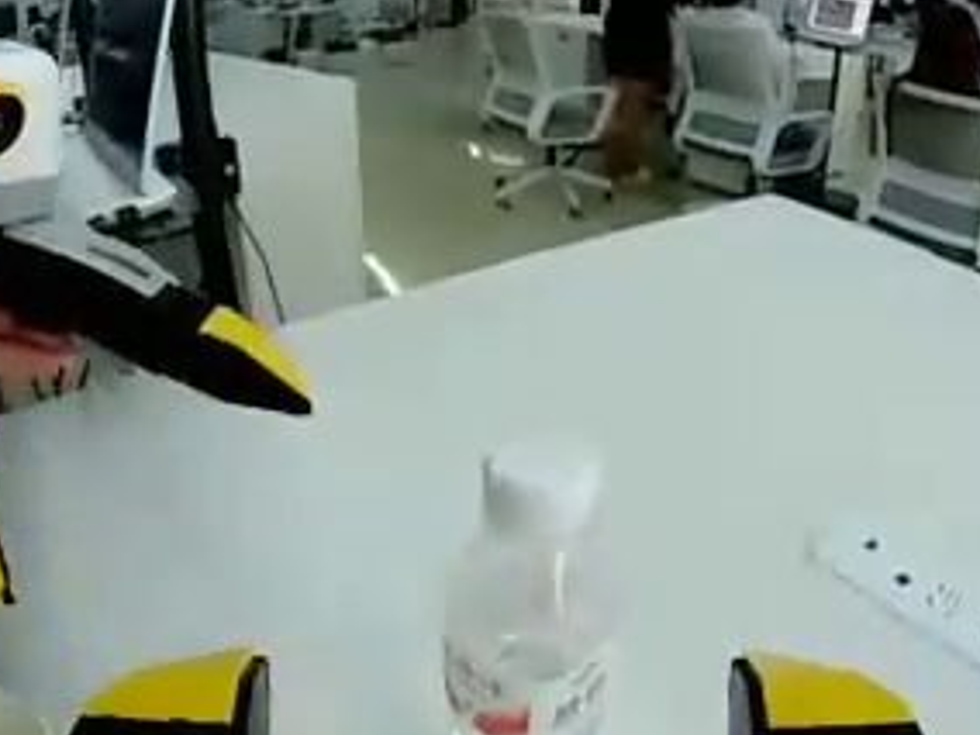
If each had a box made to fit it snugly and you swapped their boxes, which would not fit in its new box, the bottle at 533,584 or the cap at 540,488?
The bottle.
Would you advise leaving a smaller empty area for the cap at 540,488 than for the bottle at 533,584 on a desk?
Yes.
